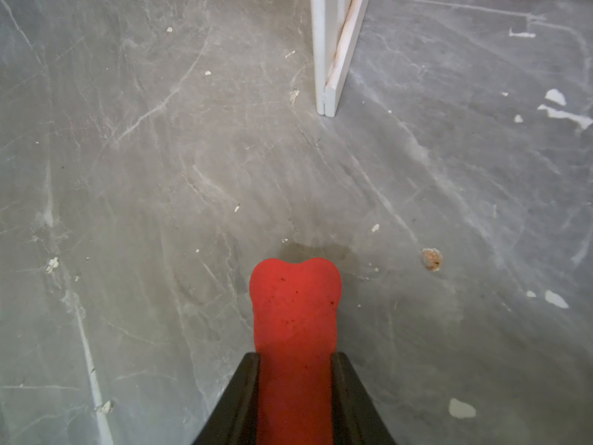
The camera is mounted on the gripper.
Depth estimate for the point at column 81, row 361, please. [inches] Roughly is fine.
5 in
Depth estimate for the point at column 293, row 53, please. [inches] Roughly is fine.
6 in
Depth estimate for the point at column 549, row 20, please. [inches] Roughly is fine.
6 in
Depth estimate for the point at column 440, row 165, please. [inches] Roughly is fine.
5 in
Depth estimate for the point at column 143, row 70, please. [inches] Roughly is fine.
7 in
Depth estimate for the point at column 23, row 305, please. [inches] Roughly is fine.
5 in
